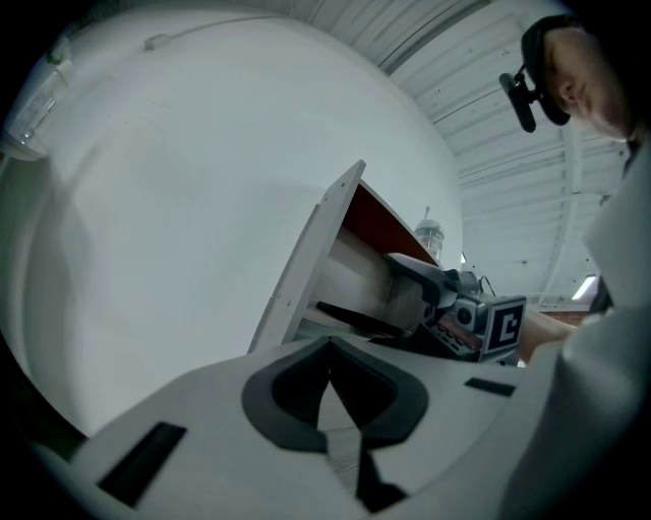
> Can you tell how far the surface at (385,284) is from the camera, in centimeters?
42.9
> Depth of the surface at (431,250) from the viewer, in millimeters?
372
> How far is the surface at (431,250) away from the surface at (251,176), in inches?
18.8
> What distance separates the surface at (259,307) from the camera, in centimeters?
26.9
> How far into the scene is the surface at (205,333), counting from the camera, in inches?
8.6
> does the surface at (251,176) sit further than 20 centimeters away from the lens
yes
